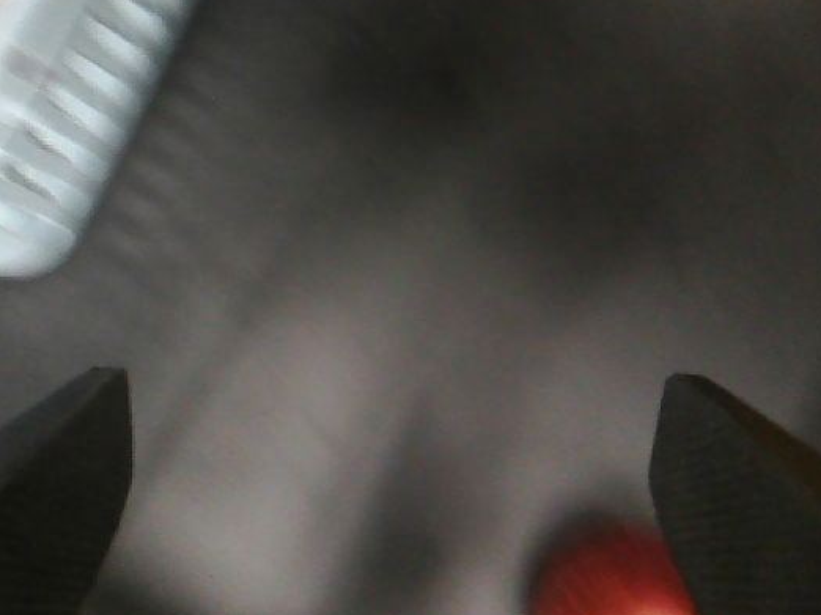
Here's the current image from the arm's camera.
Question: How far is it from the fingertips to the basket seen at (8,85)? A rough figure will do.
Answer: About 18 centimetres.

